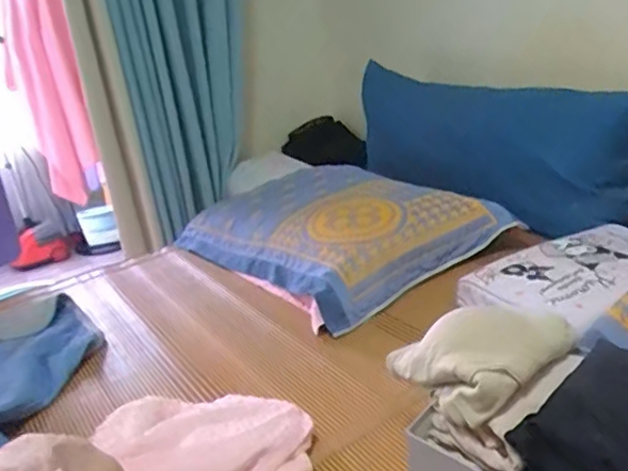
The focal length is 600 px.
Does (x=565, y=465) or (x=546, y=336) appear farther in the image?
(x=546, y=336)

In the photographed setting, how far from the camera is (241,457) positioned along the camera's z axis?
0.697m

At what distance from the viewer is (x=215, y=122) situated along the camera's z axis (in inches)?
84.07

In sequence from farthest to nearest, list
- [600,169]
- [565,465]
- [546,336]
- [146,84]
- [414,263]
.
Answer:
[146,84] > [600,169] > [414,263] > [546,336] > [565,465]

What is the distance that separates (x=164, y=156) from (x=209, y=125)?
0.897ft

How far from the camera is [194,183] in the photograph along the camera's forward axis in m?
2.441

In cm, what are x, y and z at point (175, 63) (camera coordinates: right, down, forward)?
(-43.6, -54.3, 192.5)

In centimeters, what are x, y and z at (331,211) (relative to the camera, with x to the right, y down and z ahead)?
(3.4, -4.7, 118.4)

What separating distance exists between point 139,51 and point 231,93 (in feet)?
1.295

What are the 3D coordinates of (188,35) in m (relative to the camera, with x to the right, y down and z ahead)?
(-0.390, -0.621, 1.895)

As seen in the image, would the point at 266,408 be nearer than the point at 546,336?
No

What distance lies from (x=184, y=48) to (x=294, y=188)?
72.8 cm

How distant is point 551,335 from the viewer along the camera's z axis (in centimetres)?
63.6

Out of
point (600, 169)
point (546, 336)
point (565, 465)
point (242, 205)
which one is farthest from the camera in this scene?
point (242, 205)

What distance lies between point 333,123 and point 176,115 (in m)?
0.579

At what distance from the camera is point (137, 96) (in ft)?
6.519

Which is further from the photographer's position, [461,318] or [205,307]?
[205,307]

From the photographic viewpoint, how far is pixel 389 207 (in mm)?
1209

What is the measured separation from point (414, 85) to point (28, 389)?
1.118 metres

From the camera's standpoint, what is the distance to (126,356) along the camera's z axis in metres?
1.085

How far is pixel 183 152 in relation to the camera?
228.5 cm

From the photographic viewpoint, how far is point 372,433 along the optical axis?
77.9 cm

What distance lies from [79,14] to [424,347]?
1.472 m
